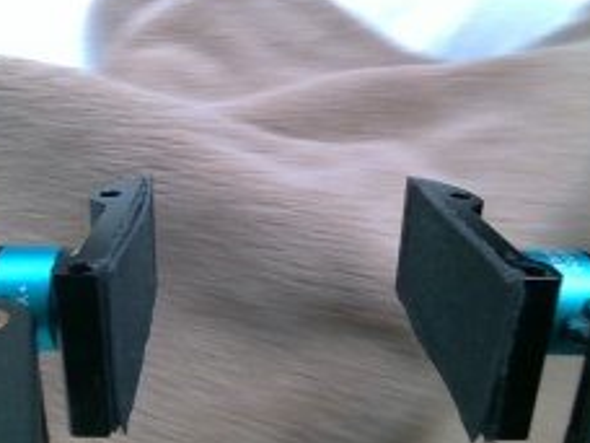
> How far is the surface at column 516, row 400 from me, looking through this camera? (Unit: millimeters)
Approximately 78 millimeters
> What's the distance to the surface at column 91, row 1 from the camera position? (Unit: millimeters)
Approximately 280 millimeters
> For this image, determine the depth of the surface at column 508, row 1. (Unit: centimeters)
Approximately 34.1 centimeters
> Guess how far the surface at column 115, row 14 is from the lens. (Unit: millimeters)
Approximately 271 millimeters
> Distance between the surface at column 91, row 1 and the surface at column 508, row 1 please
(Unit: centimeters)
Approximately 24.0 centimeters
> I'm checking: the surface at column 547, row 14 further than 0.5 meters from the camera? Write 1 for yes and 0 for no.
0
